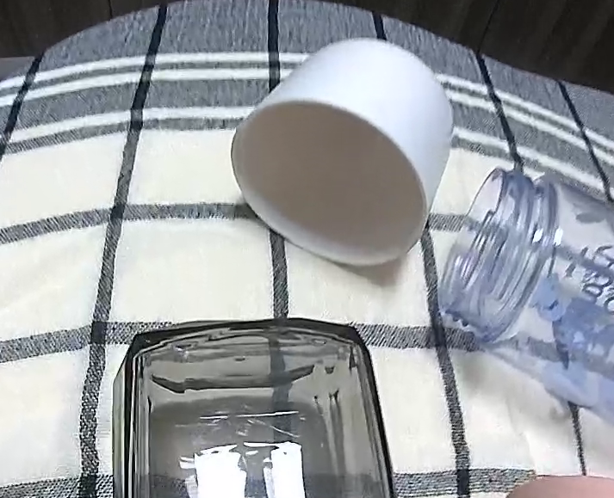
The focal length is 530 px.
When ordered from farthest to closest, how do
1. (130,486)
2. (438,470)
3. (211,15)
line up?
1. (211,15)
2. (438,470)
3. (130,486)

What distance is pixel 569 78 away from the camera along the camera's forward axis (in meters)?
0.793

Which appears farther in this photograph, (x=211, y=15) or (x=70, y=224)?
(x=211, y=15)

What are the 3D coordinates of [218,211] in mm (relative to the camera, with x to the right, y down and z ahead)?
(-33, -15, 200)

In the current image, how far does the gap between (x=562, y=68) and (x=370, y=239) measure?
31.31 inches

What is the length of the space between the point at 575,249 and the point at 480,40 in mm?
745

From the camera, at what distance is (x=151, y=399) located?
0.344 feet

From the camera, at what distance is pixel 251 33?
10.97 inches

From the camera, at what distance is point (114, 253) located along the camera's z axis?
0.595ft

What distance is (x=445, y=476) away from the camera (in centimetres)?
15.7

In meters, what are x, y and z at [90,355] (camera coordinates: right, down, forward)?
(-0.069, 0.033, 0.157)

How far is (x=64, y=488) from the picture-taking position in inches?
5.15

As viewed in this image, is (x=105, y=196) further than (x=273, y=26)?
No

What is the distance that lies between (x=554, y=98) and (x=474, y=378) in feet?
0.692

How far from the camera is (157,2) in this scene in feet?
2.535

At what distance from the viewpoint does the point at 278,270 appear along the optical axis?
0.620 feet

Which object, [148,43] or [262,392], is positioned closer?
[262,392]

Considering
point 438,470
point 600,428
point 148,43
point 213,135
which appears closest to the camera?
point 438,470

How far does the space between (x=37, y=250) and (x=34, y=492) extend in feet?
0.293

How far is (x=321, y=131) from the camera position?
0.510 ft

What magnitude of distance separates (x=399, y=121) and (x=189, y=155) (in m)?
0.097

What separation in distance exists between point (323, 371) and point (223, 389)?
0.077 feet

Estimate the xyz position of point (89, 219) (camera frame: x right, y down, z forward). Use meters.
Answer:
(-0.081, -0.014, 0.189)
